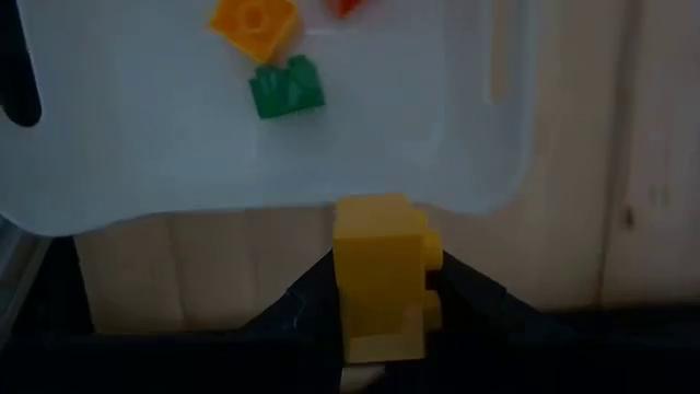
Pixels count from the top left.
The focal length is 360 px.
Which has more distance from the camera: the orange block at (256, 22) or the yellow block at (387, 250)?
orange block

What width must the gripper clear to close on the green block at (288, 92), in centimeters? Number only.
2

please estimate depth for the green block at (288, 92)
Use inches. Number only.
7

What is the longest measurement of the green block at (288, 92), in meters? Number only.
0.03

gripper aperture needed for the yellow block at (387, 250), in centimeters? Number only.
2

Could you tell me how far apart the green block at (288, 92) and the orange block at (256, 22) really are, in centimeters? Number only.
4

